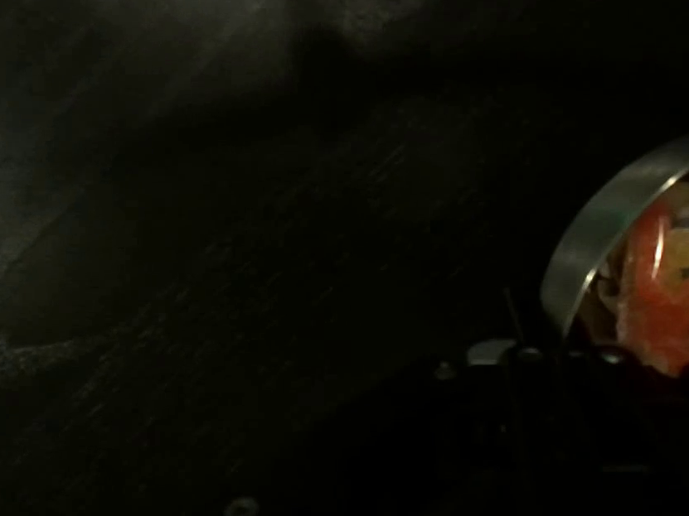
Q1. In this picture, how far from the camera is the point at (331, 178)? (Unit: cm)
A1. I'd estimate 21.0 cm.

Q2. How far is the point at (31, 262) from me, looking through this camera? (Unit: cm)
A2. Depth: 20.4 cm.

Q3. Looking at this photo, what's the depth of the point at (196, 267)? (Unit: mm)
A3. Somewhere near 209 mm.

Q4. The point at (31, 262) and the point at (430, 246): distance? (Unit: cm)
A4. approx 12.9 cm

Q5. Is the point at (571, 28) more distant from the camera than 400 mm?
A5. no

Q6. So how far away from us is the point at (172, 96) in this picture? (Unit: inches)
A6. The point at (172, 96) sits about 7.9 in away.

